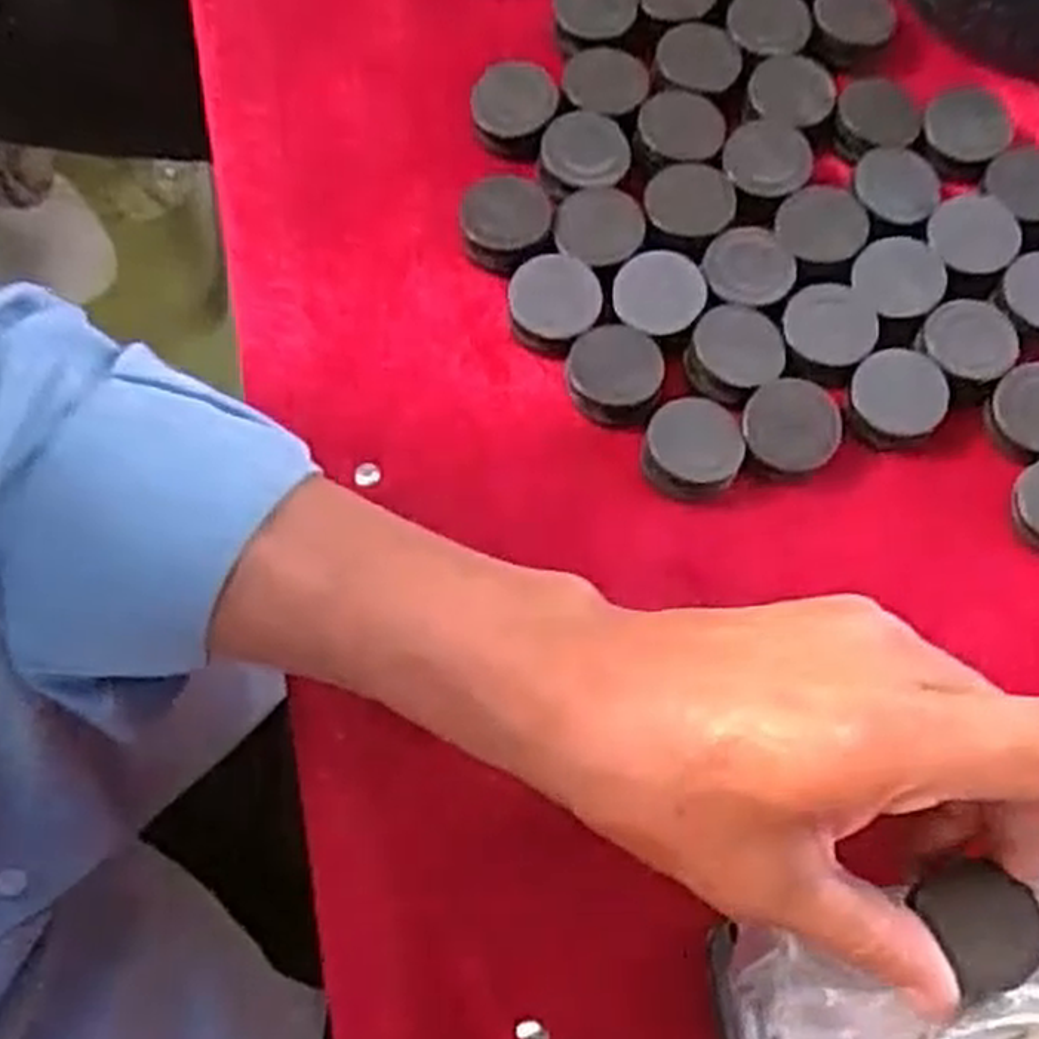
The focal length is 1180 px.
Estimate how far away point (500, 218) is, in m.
0.413
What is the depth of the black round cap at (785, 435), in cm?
39.2
